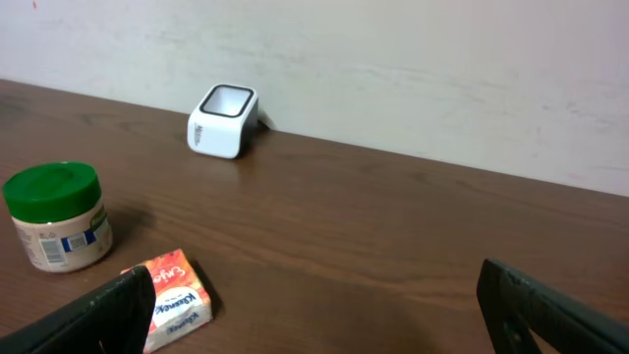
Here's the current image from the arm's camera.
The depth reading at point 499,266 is nine centimetres.
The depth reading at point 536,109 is fifty-three centimetres.
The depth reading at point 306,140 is sixty-one centimetres.
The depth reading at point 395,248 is thirty-seven centimetres.
